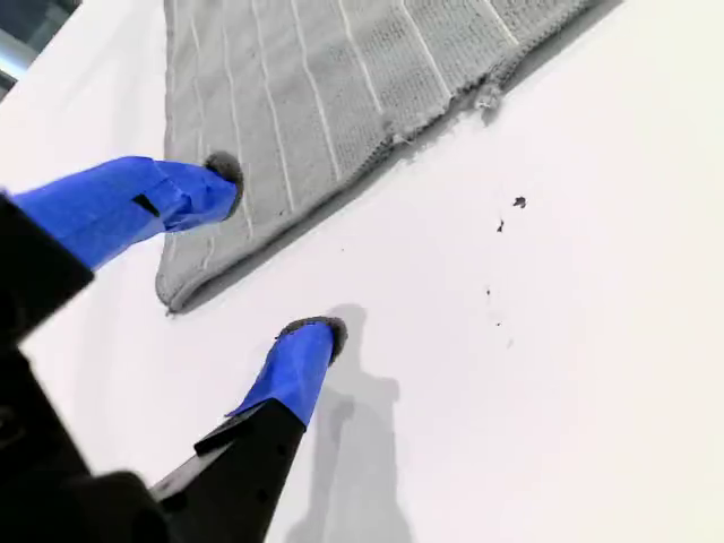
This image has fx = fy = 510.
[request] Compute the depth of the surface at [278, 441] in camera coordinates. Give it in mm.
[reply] 95
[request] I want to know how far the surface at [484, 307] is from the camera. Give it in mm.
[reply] 136
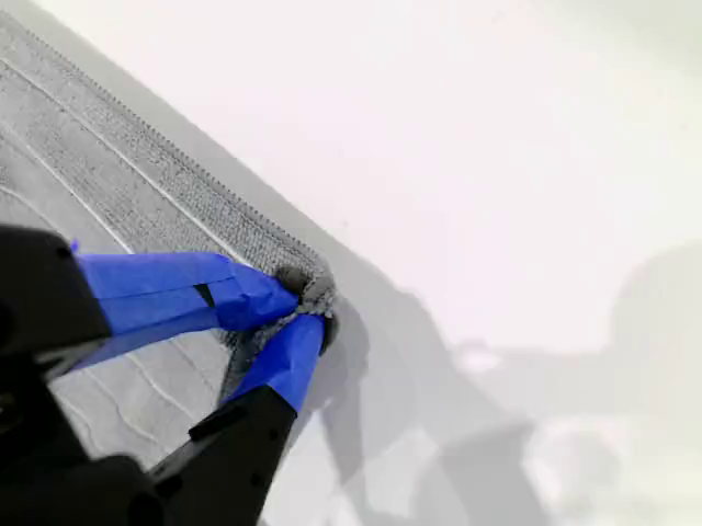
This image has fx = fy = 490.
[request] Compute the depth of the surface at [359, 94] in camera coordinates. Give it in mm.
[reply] 176
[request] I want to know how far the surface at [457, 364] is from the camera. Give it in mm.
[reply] 172
